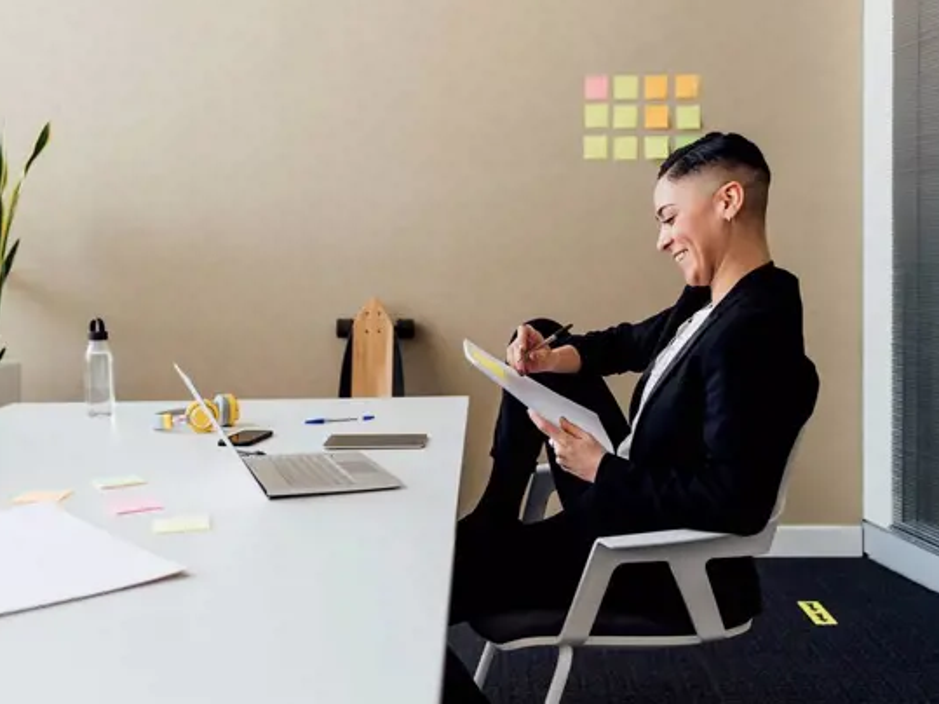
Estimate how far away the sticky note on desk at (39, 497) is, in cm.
147.8
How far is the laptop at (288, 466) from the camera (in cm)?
160.4
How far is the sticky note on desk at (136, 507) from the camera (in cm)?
142.9
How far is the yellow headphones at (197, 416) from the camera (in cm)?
215.2
